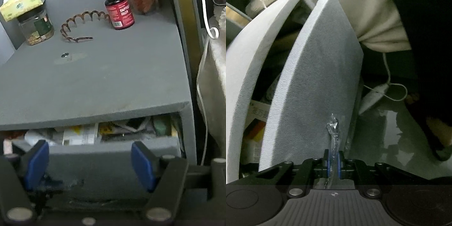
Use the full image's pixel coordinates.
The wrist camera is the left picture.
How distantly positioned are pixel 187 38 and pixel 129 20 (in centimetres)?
14.3

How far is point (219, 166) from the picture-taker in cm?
7.9

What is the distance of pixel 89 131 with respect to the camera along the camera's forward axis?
14.93 inches

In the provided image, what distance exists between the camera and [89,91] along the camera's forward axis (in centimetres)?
40.3

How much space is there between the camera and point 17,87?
498 mm

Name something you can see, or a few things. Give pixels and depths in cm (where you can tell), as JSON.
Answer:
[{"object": "nightstand", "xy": [85, 85], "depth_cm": 41.9}, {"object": "jar", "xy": [35, 28], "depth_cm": 62.7}, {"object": "red bottle", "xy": [118, 9], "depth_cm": 48.8}, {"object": "hairband", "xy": [85, 28], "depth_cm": 61.0}, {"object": "top drawer", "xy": [110, 152]}]

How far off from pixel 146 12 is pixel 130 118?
31.6 cm

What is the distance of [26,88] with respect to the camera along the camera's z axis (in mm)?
481

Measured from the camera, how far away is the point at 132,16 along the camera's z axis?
1.687ft

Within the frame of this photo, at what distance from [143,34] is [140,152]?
1.379ft

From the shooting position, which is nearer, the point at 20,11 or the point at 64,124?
the point at 64,124

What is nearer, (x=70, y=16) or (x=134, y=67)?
(x=134, y=67)

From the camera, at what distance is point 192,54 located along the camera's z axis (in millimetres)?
473

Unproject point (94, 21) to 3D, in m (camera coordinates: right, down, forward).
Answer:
(-0.048, -0.256, 0.626)

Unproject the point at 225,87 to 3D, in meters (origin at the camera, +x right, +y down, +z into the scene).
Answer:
(0.176, -0.037, 0.336)

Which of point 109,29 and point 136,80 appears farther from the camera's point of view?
point 109,29

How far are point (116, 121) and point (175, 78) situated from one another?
0.376 feet

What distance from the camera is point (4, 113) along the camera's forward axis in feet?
1.444
